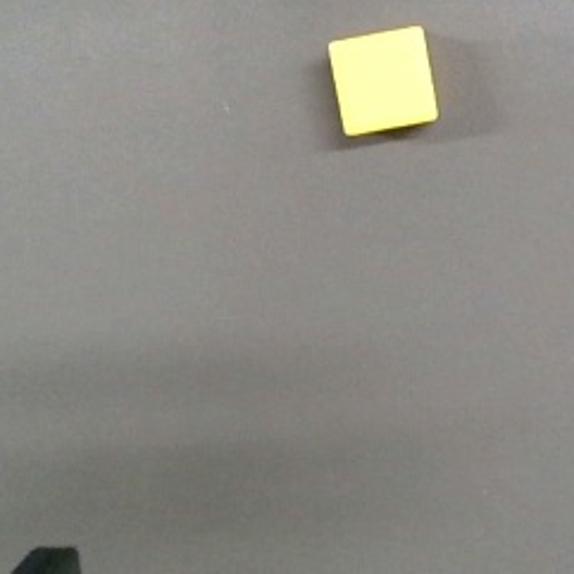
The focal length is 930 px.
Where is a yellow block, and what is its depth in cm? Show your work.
Location: (379, 70)
Opposite edges: (375, 33), (393, 127)
Size in the image = sqrt((393 - 375)^2 + (127 - 33)^2) = 96 px
Real size ≈ 4.9 cm
Distance from the camera = focal length * real size / size in the image = 930 * 4.9 / 96 = 47.5 cm
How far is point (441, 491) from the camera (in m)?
0.575
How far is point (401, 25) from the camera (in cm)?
52.7
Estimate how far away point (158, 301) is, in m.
0.561
